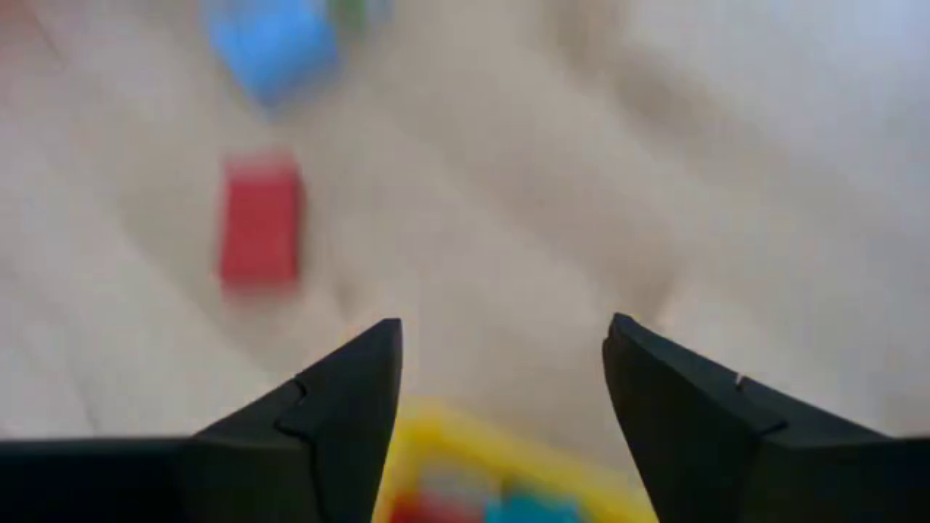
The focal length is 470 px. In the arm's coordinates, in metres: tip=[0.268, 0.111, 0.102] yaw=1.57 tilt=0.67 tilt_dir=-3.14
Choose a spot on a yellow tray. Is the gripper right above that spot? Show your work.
Yellow tray: at (480, 451)
Spot straight below the gripper: (485, 375)
Gap right in the image ≈ -0.002 m
Gap up in the image ≈ -0.032 m
Image right, in the arm's axes = (cos(yaw), sin(yaw)) = (cos(1.57), sin(1.57)) = (0.001, 1.000)
Image up, in the arm's axes = (-sin(yaw), cos(yaw)) = (-1.000, 0.001)
Move = gap right × image right + gap up × image up = -0.002 × (0.001, 1.000) + (-0.032) × (-1.000, 0.001) = (0.032, -0.002) m
Goal = tip + move = (0.268, 0.111) + (0.032, -0.002) = (0.300, 0.109) m
Distance to move = √(0.032² + (-0.002)²) = 0.032 m
Lined up (within 0.02 m)? 0.032 ≥ 0.02, so no
